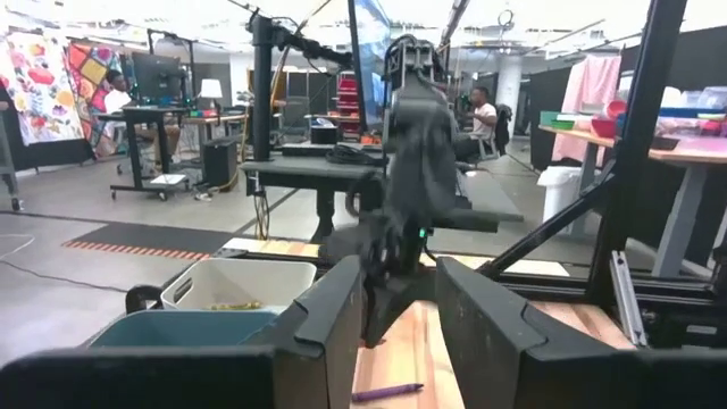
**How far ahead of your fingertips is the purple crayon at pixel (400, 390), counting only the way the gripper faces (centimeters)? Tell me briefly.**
Something like 25 cm.

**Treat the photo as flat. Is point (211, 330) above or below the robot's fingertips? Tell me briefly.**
In the photo, point (211, 330) is below the robot's fingertips.

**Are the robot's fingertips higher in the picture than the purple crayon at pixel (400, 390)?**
Yes.

